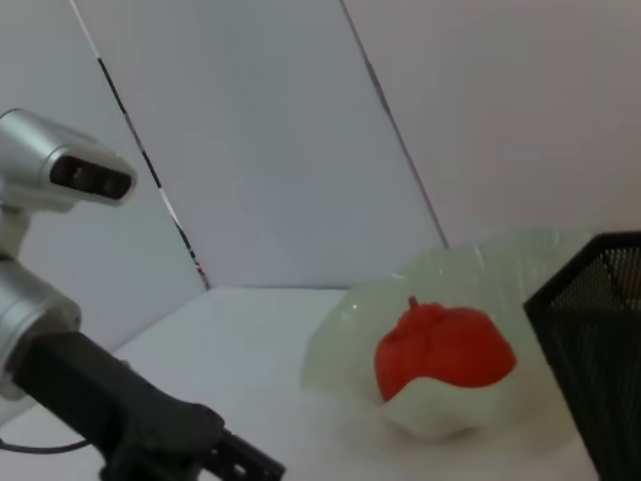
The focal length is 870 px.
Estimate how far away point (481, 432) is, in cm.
52.0
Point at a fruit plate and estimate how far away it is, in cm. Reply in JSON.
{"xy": [463, 280], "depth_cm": 65.2}
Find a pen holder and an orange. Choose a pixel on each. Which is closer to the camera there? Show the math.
Pen holder: at (624, 352), depth ~ 36.7 cm
Orange: at (442, 355), depth ~ 52.5 cm
Compare the depths: 36.7 < 52.5
Closer to the camera: pen holder
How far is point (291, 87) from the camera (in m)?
0.781
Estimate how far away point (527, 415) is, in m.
0.510
